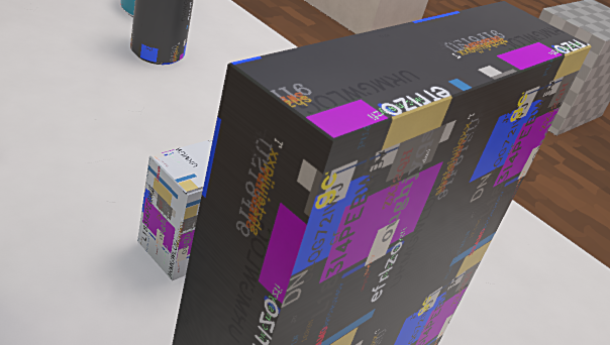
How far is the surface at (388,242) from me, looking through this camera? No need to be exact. I'd estimate 319 millimetres.
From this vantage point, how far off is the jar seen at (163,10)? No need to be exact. The depth is 777 millimetres.
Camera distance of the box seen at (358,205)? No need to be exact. 274 millimetres or so.
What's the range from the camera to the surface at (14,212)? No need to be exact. The surface at (14,212) sits about 573 millimetres away.
